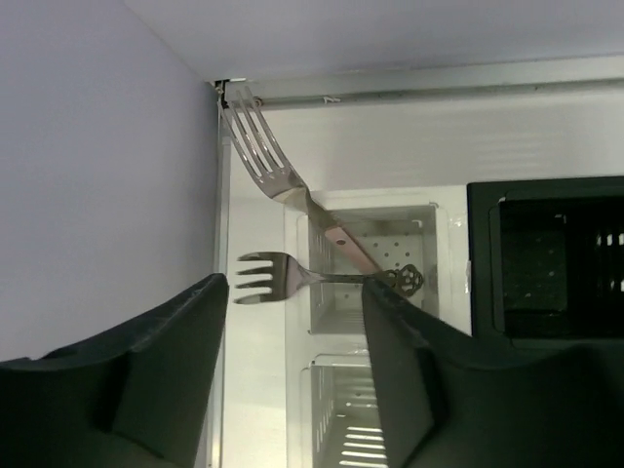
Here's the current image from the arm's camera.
Is 4 centimeters more than the distance from the fingertips to the fork at pixel (276, 175)?
A) No
B) Yes
Answer:
A
